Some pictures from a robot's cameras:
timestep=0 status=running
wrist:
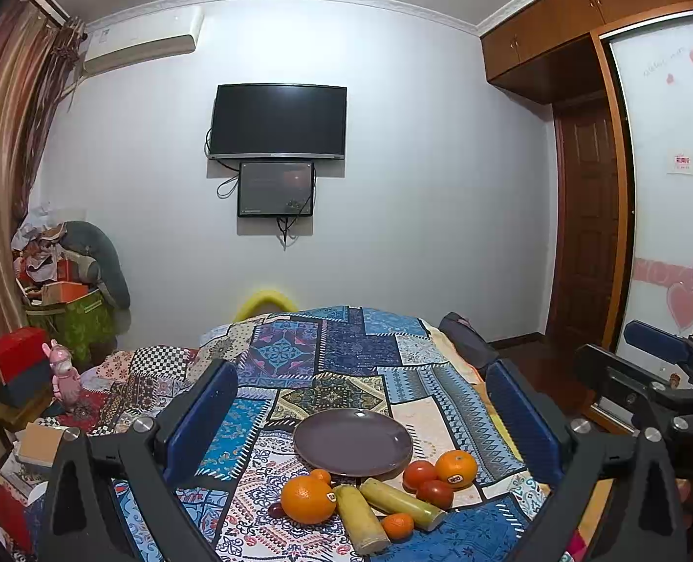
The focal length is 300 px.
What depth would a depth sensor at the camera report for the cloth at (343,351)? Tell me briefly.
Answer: It's roughly 0.77 m from the lens.
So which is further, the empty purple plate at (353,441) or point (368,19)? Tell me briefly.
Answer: That would be point (368,19).
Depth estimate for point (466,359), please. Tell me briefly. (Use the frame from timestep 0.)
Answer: Looks like 1.66 m.
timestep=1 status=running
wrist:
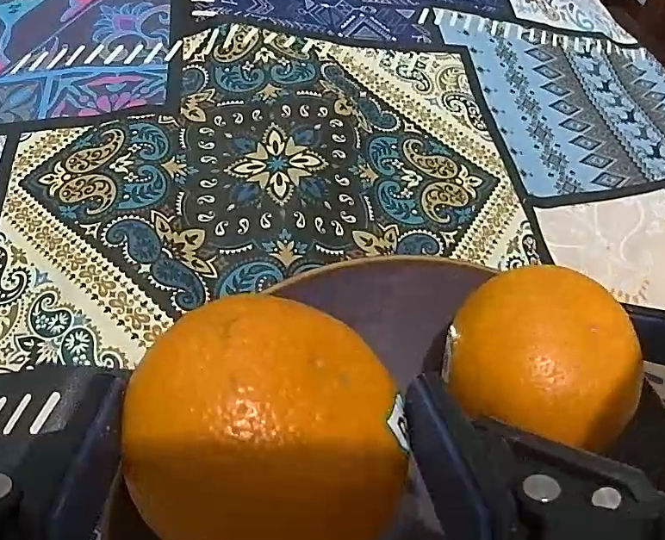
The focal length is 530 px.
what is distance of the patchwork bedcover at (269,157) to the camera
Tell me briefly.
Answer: I'd estimate 0.21 m.
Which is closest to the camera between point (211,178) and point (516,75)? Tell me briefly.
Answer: That would be point (211,178).
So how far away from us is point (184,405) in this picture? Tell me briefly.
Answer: Looks like 0.09 m.
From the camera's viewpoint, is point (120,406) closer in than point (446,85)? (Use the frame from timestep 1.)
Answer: yes
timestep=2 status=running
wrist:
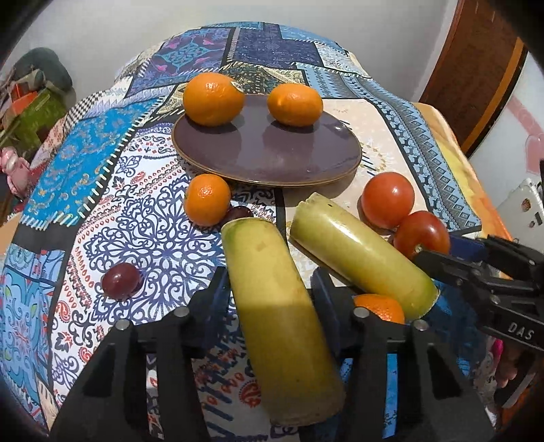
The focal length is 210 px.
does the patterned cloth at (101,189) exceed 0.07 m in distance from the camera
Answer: yes
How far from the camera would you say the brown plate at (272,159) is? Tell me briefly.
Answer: The depth is 0.19 m.
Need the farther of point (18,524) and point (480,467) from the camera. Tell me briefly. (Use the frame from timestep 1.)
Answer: Point (480,467) is further away.
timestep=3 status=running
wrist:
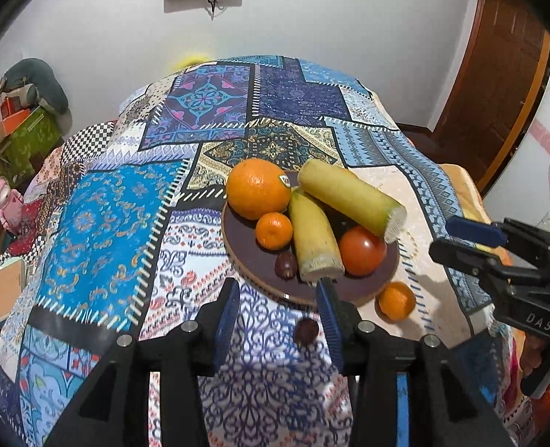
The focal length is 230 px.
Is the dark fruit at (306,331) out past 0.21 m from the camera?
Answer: no
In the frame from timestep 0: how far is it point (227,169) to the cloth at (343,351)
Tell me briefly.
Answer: The distance is about 1.21 m.
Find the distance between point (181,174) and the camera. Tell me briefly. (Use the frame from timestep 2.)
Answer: The camera is 0.16 m from point (181,174).
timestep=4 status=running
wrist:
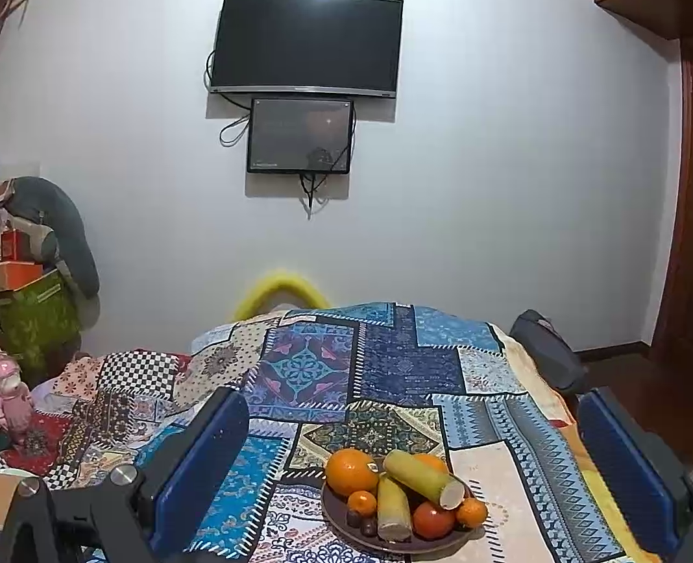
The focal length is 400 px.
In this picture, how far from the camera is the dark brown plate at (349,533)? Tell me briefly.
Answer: I'd estimate 0.38 m.
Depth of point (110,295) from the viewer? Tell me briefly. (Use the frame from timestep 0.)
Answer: About 1.28 m.
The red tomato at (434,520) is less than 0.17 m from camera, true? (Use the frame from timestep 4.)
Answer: no
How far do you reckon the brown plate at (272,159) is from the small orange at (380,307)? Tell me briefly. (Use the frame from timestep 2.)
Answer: About 0.15 m apart.
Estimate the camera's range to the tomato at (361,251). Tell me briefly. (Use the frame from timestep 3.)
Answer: It's roughly 0.19 m from the lens.
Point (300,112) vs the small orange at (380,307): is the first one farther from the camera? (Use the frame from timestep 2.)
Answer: yes
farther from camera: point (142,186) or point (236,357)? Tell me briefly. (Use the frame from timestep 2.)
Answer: Point (142,186) is farther.
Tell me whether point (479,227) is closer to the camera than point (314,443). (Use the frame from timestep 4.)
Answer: no
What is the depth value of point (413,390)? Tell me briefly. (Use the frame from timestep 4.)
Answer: Close to 0.70 m.
